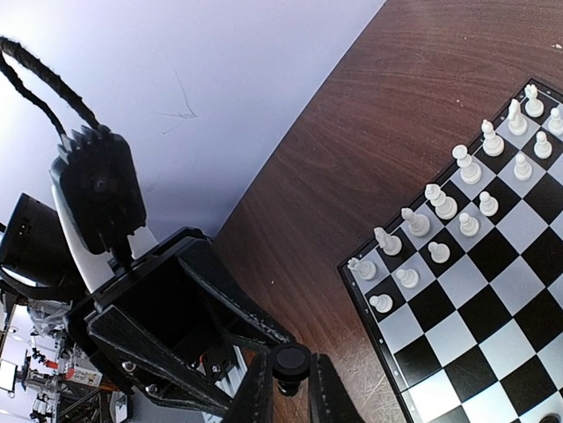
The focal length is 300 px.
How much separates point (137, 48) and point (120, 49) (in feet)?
0.101

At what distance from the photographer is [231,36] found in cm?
46.0

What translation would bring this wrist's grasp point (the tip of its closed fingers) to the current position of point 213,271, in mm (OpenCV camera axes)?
(-38, -24, 52)

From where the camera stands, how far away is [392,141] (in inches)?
12.91

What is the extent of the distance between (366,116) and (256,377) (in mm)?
370

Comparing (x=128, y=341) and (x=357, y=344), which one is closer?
(x=128, y=341)

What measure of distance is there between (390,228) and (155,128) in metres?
0.427

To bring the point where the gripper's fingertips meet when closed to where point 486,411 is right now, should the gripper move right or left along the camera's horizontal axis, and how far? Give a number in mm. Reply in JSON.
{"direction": "right", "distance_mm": 135}

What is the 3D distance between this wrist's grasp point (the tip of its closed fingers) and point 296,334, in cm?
24.3

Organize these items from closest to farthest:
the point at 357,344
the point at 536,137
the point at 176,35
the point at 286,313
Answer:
the point at 536,137
the point at 357,344
the point at 286,313
the point at 176,35

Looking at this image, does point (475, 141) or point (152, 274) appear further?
point (475, 141)

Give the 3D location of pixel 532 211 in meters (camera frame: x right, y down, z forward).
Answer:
(0.185, 0.001, 0.171)

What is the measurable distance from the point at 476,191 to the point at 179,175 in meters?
0.493

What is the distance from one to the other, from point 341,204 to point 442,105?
16.7cm

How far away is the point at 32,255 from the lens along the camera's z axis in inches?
5.72

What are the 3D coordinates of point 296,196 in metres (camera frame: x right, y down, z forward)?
(0.014, -0.018, 0.424)

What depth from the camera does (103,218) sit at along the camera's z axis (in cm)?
11.4

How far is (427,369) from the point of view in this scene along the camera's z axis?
0.612 ft

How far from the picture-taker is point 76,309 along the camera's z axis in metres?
0.126

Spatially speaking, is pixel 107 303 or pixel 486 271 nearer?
pixel 107 303

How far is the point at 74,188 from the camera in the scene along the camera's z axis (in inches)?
3.88

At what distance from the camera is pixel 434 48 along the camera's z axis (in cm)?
33.0

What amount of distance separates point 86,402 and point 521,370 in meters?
3.882

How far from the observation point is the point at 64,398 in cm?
214.3

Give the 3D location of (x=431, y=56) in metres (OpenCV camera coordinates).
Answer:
(0.193, -0.202, 0.329)

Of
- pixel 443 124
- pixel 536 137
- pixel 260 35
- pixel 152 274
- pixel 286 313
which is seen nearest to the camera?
pixel 152 274

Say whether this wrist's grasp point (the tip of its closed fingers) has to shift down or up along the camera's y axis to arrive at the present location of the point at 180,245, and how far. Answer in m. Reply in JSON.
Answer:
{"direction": "up", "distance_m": 0.034}
